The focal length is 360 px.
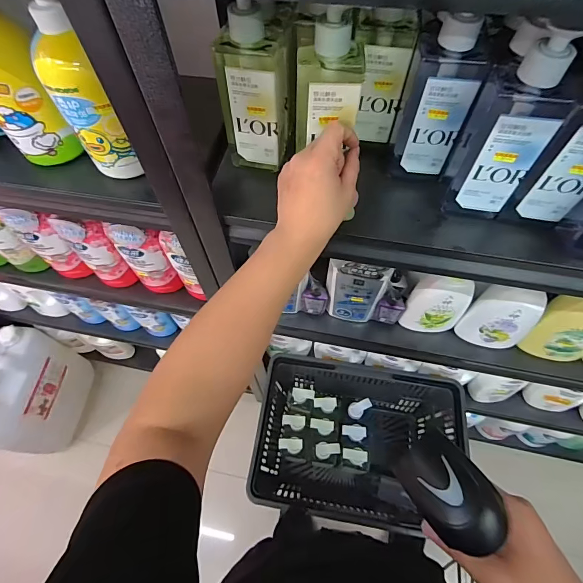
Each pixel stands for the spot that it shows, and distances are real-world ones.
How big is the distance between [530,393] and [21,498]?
2.198 meters

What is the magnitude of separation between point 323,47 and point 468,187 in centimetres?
22.4

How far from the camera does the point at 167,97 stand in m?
0.298

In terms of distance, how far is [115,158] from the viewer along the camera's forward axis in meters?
0.450

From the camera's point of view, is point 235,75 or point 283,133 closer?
point 235,75

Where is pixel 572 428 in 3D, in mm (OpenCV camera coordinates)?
(733, 349, 1005)

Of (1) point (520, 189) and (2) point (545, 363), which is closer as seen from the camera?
(1) point (520, 189)

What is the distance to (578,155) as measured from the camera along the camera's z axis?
34.2cm

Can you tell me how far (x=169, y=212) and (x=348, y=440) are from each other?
721 mm

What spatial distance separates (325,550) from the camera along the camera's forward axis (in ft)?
1.635

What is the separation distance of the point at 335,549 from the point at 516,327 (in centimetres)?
44.6

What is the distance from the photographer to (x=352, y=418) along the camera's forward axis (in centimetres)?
94.5

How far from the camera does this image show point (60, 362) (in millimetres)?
1348

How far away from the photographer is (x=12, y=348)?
3.967ft

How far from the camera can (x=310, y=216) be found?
0.373 m

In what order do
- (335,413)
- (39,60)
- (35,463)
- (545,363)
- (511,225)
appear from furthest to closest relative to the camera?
(35,463), (335,413), (545,363), (511,225), (39,60)

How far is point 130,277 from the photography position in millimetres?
775

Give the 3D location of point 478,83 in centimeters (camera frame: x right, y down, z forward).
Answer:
(19.1, -21.3, 35.0)

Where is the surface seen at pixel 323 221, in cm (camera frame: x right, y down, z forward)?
(3.4, -7.6, 37.9)

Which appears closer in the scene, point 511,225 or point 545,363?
point 511,225

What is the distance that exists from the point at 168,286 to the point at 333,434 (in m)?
0.542

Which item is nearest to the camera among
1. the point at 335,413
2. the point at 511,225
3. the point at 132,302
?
the point at 511,225

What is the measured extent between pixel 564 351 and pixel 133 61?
799mm
